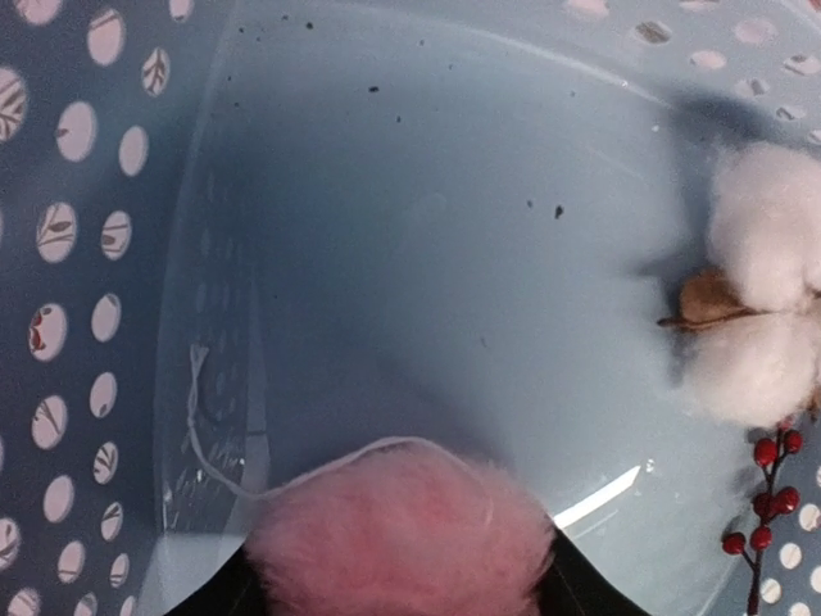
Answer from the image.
Suppose someone rolled the pink pompom directly at the red ball ornament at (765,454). Would it head toward the right or left of the photo?
Right.
An arm moving in from the image's right side grabs the first object it reaches horizontally. Which is it, the pink pompom or the red ball ornament?
The red ball ornament.
